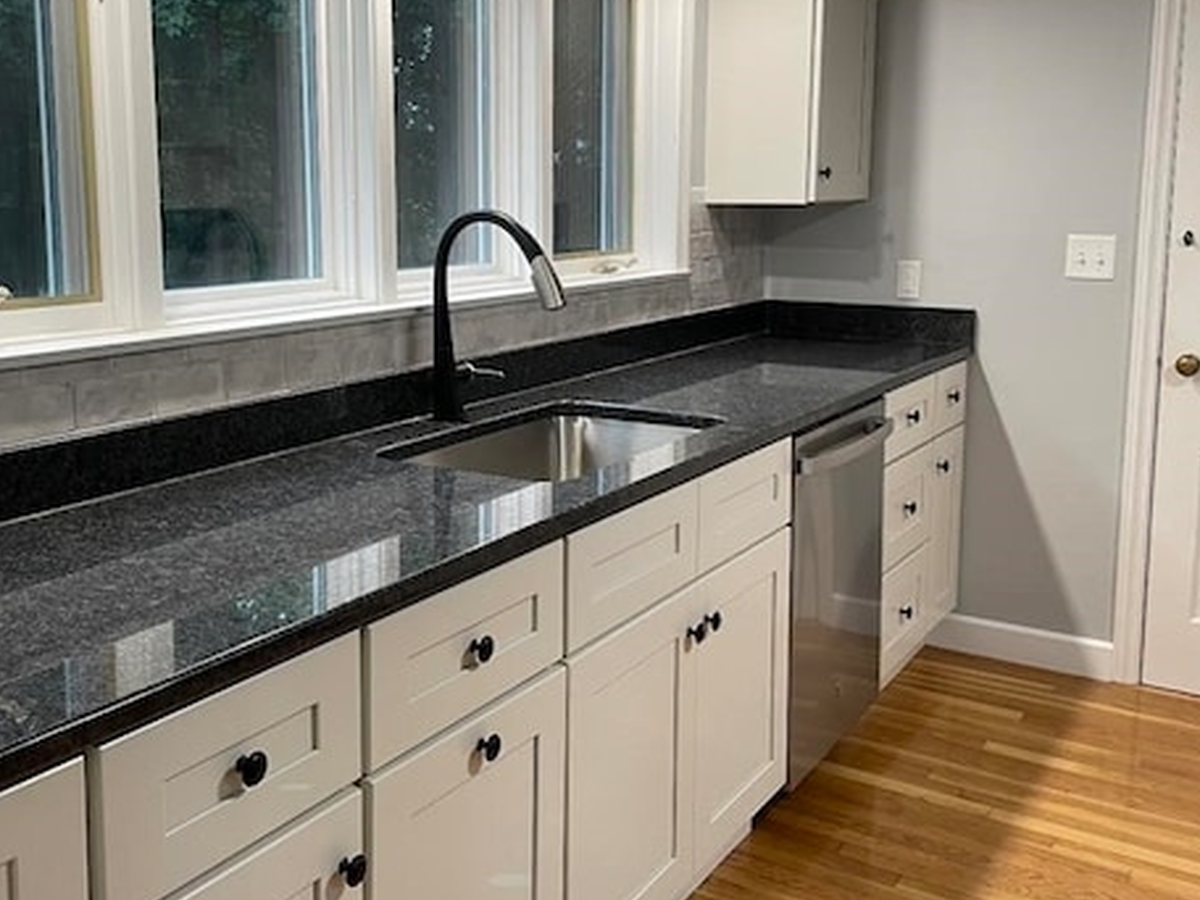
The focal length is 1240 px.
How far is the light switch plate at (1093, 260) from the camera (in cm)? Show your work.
Opposite edges: (1065, 257), (1116, 257)
Actual size ≈ 14.5 cm
Size in the image = 1116 - 1065 = 51 px
Depth = focal length · actual size / size in the image = 1240 · 14.5 / 51 = 352.5 cm
